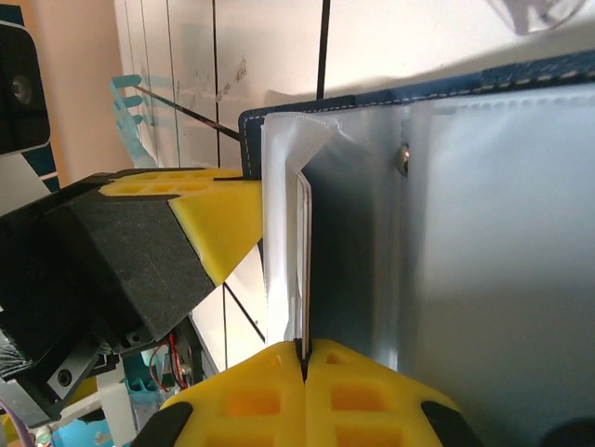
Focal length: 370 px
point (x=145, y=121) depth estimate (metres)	0.411
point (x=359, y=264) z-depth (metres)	0.104
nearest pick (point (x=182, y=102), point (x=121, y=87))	point (x=182, y=102)
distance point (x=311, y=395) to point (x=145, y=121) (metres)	0.414
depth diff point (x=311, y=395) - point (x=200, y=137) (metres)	-0.171
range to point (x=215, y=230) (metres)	0.127
